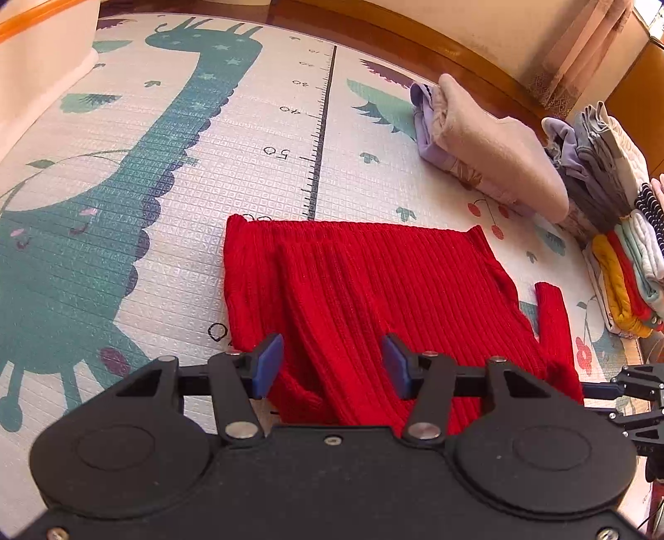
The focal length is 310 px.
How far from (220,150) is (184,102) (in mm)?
113

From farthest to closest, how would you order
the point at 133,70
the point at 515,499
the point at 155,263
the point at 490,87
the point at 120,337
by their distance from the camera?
the point at 490,87
the point at 133,70
the point at 155,263
the point at 120,337
the point at 515,499

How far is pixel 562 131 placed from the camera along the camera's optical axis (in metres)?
0.424

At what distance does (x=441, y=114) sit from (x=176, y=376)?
0.417 m

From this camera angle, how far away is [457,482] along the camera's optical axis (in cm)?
4.3

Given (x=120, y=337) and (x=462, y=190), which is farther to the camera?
(x=462, y=190)

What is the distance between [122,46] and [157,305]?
55.3 cm

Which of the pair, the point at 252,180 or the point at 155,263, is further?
the point at 252,180

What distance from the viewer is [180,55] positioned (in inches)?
15.04

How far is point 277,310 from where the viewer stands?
0.668ft

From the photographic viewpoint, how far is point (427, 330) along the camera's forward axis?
0.787 feet

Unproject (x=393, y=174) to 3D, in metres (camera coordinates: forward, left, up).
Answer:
(0.363, -0.073, 0.114)

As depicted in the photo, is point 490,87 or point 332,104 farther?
point 490,87

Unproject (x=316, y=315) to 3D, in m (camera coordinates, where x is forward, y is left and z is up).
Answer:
(0.204, 0.012, -0.032)

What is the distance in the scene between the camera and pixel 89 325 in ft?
0.525

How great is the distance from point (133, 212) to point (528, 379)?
278mm

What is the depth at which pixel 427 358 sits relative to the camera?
0.331 ft

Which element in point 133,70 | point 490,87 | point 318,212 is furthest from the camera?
point 490,87

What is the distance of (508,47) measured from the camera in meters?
0.994

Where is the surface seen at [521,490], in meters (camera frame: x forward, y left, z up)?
(0.036, -0.033, -0.040)

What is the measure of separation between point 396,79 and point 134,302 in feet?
2.156

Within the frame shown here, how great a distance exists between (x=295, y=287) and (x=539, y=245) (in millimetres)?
418

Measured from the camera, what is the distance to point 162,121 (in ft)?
0.932
